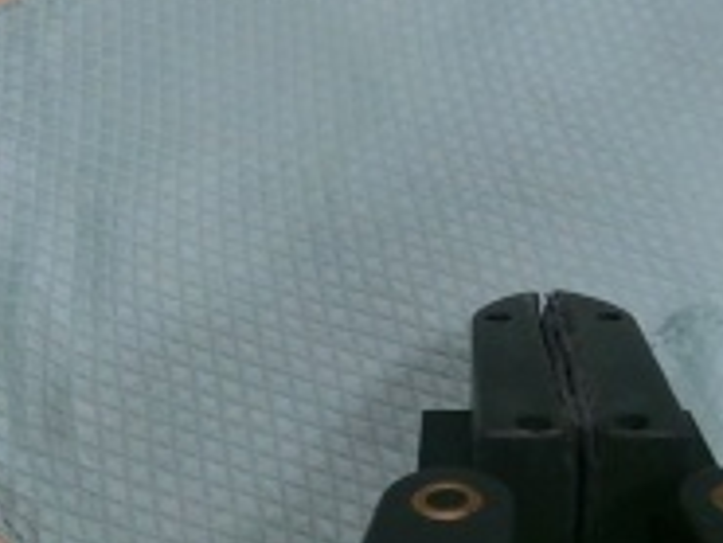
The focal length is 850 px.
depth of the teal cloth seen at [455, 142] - 13.3 cm
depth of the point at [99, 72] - 14.4 cm
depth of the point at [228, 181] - 13.4 cm
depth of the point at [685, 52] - 13.7 cm
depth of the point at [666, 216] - 12.4 cm
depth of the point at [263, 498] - 11.2 cm
